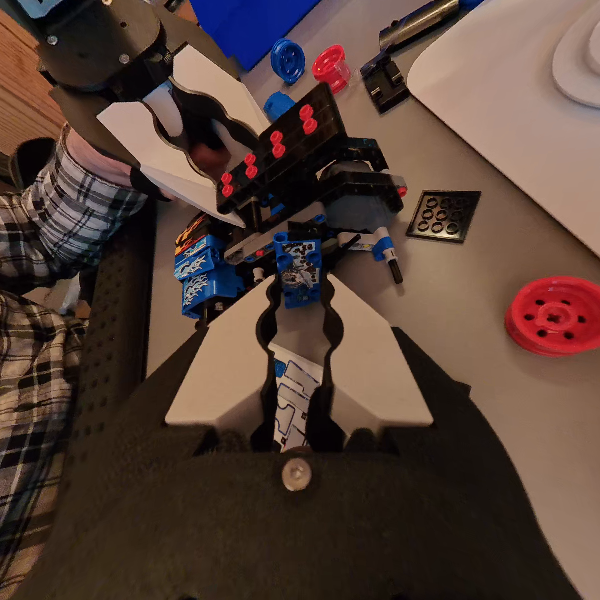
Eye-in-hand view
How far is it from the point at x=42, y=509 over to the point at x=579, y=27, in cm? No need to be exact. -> 52 cm
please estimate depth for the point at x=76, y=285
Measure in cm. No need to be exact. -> 171 cm
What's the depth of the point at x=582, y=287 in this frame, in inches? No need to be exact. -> 4 in
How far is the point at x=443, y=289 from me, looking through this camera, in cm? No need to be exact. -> 14 cm
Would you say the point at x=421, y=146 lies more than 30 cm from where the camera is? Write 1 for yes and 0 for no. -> 0
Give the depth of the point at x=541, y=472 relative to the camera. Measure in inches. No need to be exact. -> 4 in
